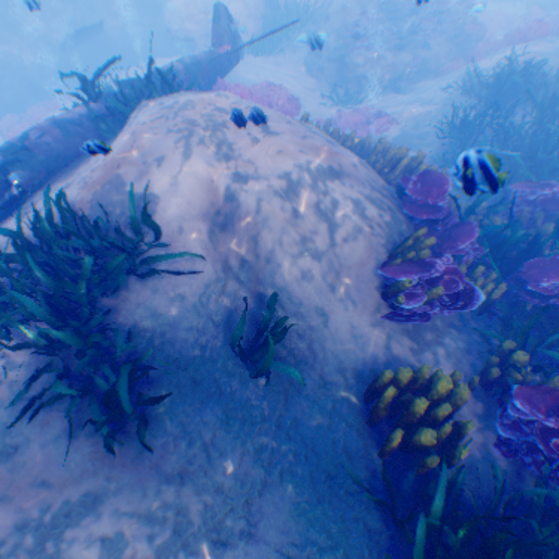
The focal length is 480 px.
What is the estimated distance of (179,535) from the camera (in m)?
4.50

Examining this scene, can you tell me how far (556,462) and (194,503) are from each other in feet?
13.6

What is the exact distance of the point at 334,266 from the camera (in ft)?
21.7

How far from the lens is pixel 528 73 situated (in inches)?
598

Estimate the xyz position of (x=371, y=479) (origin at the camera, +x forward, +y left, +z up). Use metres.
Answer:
(5.23, -1.02, -2.24)

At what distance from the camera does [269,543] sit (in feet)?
15.2

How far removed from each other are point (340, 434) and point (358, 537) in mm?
1121

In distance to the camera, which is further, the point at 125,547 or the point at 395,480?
the point at 395,480

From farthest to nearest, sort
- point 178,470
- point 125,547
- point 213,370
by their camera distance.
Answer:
point 213,370
point 178,470
point 125,547

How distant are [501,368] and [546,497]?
164 centimetres

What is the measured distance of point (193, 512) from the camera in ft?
15.4

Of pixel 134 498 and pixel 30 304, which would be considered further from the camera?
pixel 30 304

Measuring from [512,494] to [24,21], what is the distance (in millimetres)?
29983

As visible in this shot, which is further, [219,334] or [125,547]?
[219,334]

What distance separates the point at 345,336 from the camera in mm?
6241

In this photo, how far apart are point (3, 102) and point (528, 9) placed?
2799 centimetres

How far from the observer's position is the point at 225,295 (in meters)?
6.20

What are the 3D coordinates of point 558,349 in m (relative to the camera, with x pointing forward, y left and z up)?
(7.10, -3.99, -1.04)

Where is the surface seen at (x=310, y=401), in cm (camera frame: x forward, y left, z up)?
(574, -37, -151)

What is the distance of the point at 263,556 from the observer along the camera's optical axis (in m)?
4.53

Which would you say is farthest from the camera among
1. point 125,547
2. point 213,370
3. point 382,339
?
point 382,339

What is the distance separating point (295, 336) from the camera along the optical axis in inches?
242

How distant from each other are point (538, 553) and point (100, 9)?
101 feet
